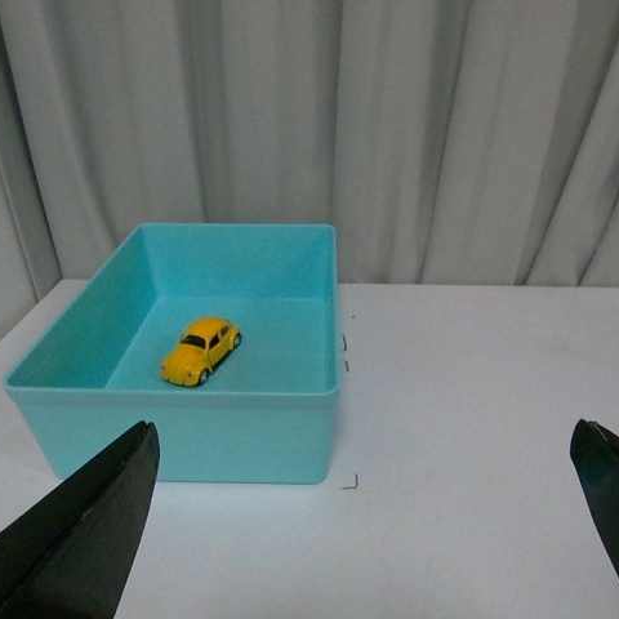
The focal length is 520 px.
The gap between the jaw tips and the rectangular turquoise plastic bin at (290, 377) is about 0.425 metres.
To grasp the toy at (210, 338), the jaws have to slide left.
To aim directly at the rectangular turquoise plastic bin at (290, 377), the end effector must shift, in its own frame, down.
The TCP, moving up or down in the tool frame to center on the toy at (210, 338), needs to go 0.206 metres down.
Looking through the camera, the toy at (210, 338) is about 0.514 metres away.
